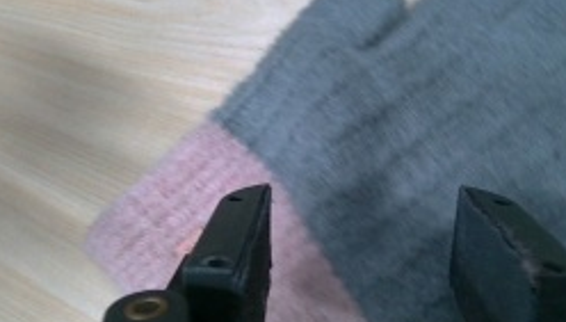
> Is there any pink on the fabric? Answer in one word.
Yes
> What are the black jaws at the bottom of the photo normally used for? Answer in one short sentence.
They are used for gripping and picking things up.
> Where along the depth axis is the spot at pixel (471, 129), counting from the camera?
Along the camera's viewing axis, the spot at pixel (471, 129) is 0.126 meters out.
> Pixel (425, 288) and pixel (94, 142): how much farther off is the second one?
Seen from the camera, pixel (94, 142) lies further off than pixel (425, 288) by about 0.093 meters.
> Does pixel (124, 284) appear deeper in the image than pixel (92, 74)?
no
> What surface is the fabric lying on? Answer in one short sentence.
It is lying on a light-coloured surface with a wood grain.
